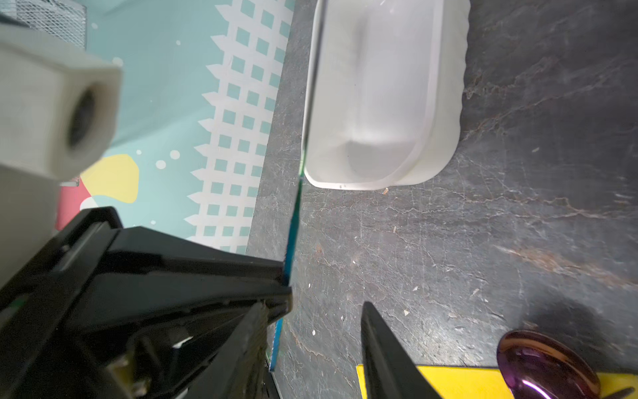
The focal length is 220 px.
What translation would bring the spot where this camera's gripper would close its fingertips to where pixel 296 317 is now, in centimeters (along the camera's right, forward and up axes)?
(-2.7, 27.1, -14.4)

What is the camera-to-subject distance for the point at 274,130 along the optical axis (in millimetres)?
532

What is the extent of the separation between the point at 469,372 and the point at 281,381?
1.097 ft

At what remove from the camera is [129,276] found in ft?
0.286

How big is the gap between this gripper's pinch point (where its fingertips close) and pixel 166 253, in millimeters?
70

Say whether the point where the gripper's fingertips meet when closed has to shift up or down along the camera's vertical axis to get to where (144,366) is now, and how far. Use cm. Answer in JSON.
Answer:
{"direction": "down", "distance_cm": 1.8}

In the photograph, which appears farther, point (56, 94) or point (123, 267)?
point (123, 267)

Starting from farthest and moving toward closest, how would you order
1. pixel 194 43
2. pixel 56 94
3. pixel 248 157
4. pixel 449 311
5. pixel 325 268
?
pixel 248 157, pixel 194 43, pixel 325 268, pixel 449 311, pixel 56 94

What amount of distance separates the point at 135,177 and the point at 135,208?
7.4 centimetres

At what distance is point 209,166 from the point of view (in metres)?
0.587

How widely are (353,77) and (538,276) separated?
0.852 feet

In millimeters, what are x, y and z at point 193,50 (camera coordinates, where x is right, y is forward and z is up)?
(-271, 503, 296)

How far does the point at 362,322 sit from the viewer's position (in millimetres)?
92

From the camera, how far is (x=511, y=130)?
157 millimetres

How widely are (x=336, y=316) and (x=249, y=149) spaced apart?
0.476m

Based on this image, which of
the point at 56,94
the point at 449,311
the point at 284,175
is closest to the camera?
the point at 56,94

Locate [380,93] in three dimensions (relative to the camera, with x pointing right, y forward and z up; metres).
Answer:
(0.078, 0.258, 0.105)

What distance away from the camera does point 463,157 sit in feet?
0.597

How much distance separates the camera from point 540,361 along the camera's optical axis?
0.117m

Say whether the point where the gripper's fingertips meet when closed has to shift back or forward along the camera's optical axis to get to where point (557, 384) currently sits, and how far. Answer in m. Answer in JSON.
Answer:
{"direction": "forward", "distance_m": 0.019}

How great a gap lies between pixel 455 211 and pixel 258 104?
0.552m

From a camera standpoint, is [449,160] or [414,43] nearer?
[449,160]

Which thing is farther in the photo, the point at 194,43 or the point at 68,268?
the point at 194,43

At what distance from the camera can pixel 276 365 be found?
0.407 m

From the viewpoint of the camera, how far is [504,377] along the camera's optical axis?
0.452 ft

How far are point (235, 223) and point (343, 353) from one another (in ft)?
1.606

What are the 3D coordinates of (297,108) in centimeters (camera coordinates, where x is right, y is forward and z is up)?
(-3.1, 43.8, 15.1)
